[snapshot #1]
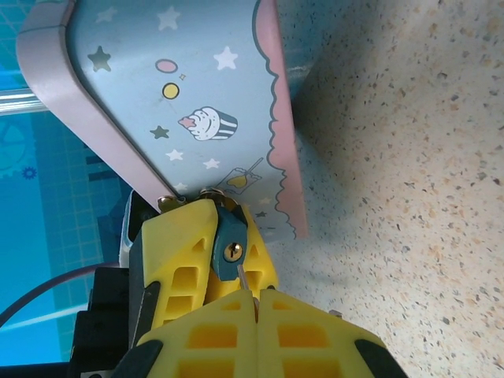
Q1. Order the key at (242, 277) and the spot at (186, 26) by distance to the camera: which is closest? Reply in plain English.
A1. Between the key at (242, 277) and the spot at (186, 26), the lens is nearest to the spot at (186, 26).

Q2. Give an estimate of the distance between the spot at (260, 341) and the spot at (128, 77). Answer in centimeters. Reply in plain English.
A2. The vector from the spot at (260, 341) to the spot at (128, 77) has a length of 8 centimeters.

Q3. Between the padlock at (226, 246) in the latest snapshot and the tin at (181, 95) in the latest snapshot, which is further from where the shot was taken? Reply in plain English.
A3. Checking the tin at (181, 95) in the latest snapshot against the padlock at (226, 246) in the latest snapshot, the farther from the camera turns out to be the padlock.

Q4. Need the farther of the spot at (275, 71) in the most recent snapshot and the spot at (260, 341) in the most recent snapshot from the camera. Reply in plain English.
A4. Between the spot at (275, 71) in the most recent snapshot and the spot at (260, 341) in the most recent snapshot, the greater distance from the camera belongs to the spot at (275, 71) in the most recent snapshot.

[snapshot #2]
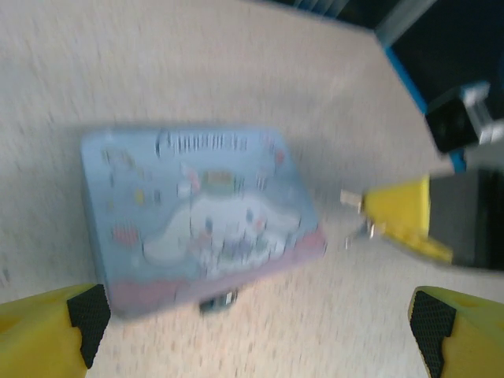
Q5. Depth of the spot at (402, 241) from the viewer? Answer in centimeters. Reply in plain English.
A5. From the viewpoint of this photo, the spot at (402, 241) is 20 centimeters away.

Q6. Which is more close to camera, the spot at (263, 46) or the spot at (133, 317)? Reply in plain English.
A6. From the camera's viewpoint, the closer of the spot at (263, 46) and the spot at (133, 317) is the spot at (133, 317).

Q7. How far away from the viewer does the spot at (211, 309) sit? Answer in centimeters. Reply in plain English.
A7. From the lens, the spot at (211, 309) is about 27 centimeters away.

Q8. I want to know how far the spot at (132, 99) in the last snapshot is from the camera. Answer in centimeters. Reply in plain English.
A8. The spot at (132, 99) in the last snapshot appears at a camera distance of 33 centimeters.

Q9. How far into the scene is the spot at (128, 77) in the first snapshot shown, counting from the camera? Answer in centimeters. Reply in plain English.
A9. The photo places the spot at (128, 77) in the first snapshot shown at a depth of 9 centimeters.

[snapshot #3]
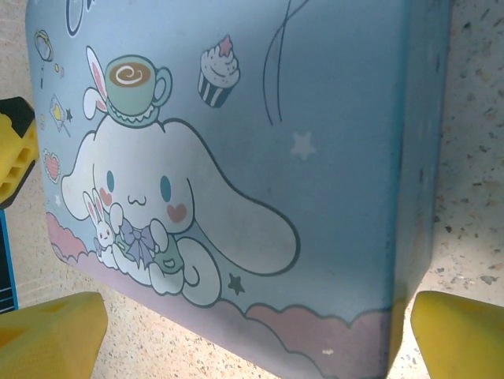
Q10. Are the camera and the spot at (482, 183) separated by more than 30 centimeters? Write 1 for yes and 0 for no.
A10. 0

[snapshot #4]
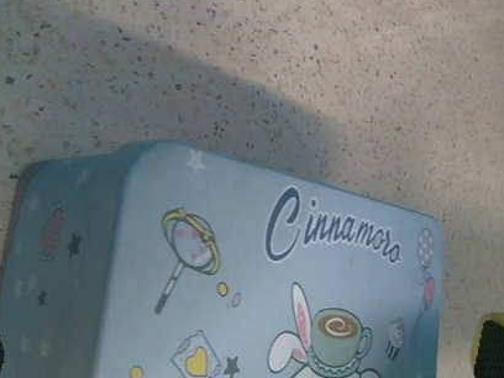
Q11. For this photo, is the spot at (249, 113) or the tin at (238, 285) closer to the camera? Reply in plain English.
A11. Out of the spot at (249, 113) and the tin at (238, 285), closest to the camera is the tin at (238, 285).

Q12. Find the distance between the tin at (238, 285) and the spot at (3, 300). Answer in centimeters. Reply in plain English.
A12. The distance separating the tin at (238, 285) and the spot at (3, 300) is roughly 8 centimeters.

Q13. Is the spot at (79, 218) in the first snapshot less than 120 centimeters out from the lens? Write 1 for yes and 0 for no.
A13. 1

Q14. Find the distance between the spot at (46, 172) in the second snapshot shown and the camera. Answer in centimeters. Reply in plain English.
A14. The photo places the spot at (46, 172) in the second snapshot shown at a depth of 26 centimeters.

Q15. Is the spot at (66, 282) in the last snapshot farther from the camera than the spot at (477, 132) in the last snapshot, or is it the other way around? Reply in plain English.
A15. Of the two, the spot at (66, 282) in the last snapshot and the spot at (477, 132) in the last snapshot, the farther is the spot at (477, 132) in the last snapshot.

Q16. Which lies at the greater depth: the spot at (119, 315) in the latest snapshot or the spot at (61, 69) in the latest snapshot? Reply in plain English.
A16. Depth comparison of the spot at (119, 315) in the latest snapshot and the spot at (61, 69) in the latest snapshot: the farther is the spot at (61, 69) in the latest snapshot.

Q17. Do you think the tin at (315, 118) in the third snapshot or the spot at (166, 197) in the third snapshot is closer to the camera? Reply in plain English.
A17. In the depth comparison of the tin at (315, 118) in the third snapshot and the spot at (166, 197) in the third snapshot, the closer one is the tin at (315, 118) in the third snapshot.

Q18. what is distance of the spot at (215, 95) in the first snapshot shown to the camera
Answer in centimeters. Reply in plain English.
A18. Along the camera's viewing axis, the spot at (215, 95) in the first snapshot shown is 10 centimeters out.

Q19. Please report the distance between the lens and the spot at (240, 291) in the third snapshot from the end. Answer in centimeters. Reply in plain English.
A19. The camera is separated from the spot at (240, 291) in the third snapshot from the end by 29 centimeters.

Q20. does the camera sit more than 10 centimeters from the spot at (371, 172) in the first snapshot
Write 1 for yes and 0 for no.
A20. 1

